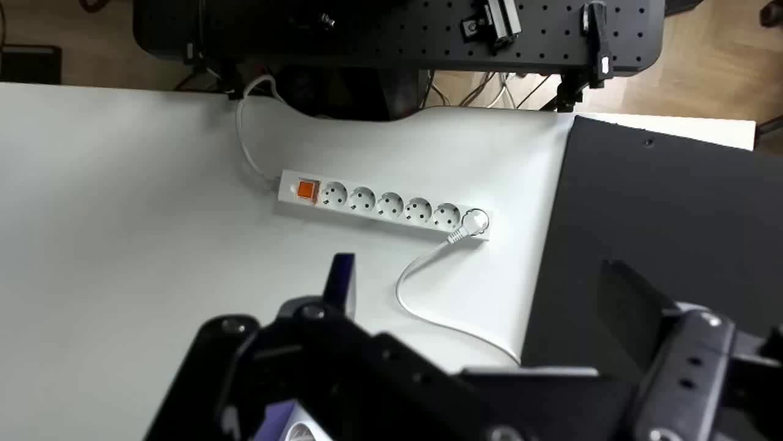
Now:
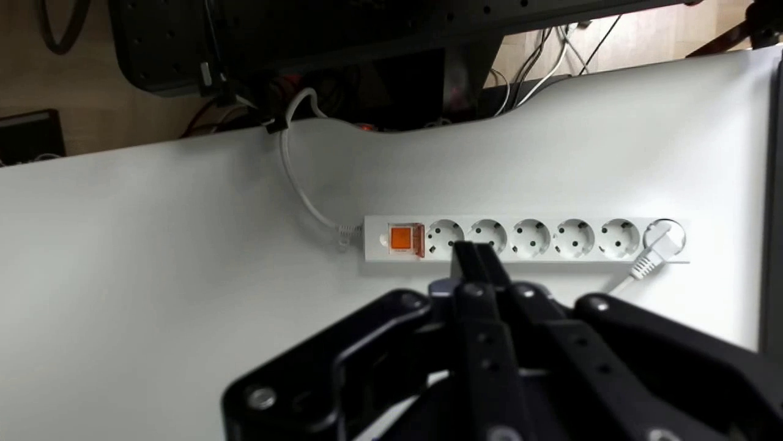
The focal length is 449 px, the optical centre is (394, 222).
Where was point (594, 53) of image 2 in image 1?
[526, 98]
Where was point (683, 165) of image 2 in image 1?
[504, 179]
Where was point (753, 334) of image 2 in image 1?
[530, 295]
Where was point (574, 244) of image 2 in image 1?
[420, 216]
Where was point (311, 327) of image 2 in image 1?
[232, 244]
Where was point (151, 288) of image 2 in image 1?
[120, 194]
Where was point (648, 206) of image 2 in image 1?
[473, 200]
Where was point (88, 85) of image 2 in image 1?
[93, 33]
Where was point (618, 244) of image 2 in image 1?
[449, 221]
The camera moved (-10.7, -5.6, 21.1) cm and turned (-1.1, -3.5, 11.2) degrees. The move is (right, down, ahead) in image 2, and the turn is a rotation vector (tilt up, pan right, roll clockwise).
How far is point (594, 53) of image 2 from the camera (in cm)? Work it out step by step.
Match in image 1: (526, 98)
Lens distortion: small
With the camera's turn undone = (526, 98) rotated by (1.1, 3.5, -11.2) degrees = (529, 60)
Shift in x = 529 - 594 = -65 px
Pixels from centre = 529 - 394 = 135 px
Depth = (focal length * move right - pixels from centre * move ahead) / shift = (449 * (-10.7) - 135 * 21.1) / (-65) = (-4804.3 - 2848.5) / (-65) = -7652.8 / (-65) = 117.7 cm
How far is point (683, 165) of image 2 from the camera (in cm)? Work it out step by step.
Match in image 1: (504, 179)
Lens distortion: small
With the camera's turn undone = (504, 179) rotated by (1.1, 3.5, -11.2) degrees = (522, 146)
Shift in x = 522 - 683 = -161 px
Pixels from centre = 522 - 394 = 128 px
Depth = (focal length * move right - pixels from centre * move ahead) / shift = (449 * (-10.7) - 128 * 21.1) / (-161) = (-4804.3 - 2700.8) / (-161) = -7505.1 / (-161) = 46.6 cm
